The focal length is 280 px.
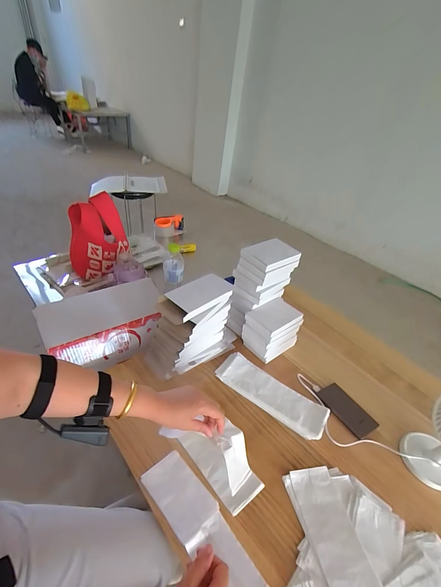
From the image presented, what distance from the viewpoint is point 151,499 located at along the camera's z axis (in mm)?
440

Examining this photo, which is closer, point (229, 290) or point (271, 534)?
point (271, 534)

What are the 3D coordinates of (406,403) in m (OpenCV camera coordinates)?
(0.446, 0.274, 0.684)

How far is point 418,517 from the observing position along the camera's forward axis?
49.3 cm

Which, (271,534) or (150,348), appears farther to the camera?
(150,348)

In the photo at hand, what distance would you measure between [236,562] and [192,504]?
4.17 inches

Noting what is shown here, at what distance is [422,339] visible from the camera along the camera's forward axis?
1.67 m

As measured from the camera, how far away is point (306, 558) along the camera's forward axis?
409 millimetres

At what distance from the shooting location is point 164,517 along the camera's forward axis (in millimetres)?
421

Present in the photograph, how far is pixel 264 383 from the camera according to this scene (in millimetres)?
671

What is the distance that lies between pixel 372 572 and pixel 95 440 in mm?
473

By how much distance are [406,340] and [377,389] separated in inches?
45.10

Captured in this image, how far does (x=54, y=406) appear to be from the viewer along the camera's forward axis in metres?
0.35

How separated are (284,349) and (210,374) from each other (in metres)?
0.22

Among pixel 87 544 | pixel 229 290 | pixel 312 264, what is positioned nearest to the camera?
pixel 87 544

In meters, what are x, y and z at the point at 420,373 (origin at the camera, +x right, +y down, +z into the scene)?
(0.554, 0.234, 0.807)

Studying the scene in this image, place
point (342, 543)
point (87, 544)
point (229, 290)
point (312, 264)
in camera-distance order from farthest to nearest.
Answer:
1. point (312, 264)
2. point (229, 290)
3. point (342, 543)
4. point (87, 544)

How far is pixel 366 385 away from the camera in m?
0.70

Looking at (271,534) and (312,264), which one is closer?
(271,534)

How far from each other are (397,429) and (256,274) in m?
0.47

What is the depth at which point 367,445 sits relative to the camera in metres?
0.58

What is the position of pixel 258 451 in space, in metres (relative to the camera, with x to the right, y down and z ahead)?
(0.076, 0.329, 0.543)

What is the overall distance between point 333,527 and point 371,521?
0.250 ft
